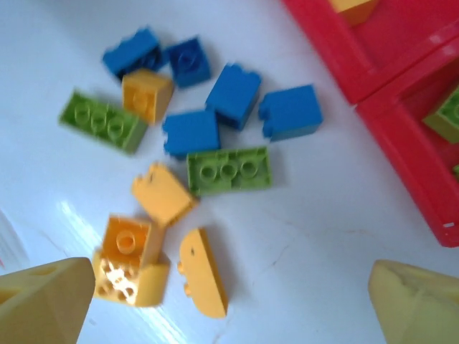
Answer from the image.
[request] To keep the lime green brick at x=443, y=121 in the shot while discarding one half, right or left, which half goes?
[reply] left
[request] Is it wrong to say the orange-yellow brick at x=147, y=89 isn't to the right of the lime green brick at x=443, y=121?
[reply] no
